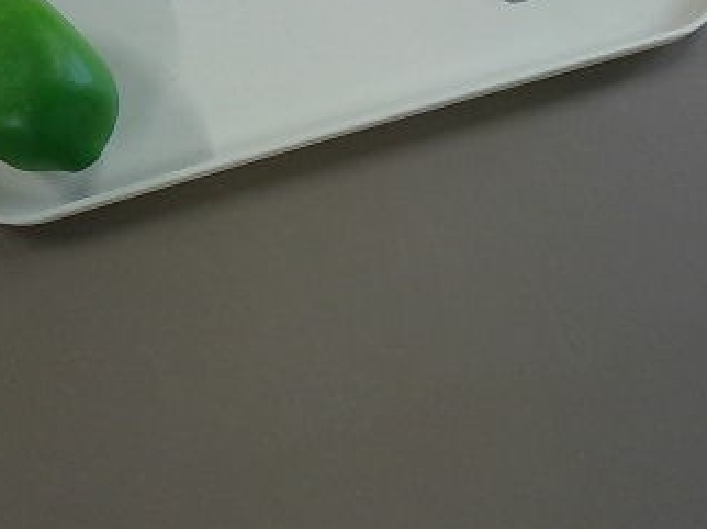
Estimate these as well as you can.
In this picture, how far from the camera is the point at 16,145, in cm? I'd estimate 34.4cm.
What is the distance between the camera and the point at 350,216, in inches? Somewhere near 14.7in.
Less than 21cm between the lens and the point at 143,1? No
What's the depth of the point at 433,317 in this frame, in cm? Roughly 36.6cm.
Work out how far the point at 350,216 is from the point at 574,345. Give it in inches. It's about 3.7in.
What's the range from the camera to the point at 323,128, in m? Roughly 0.374m.
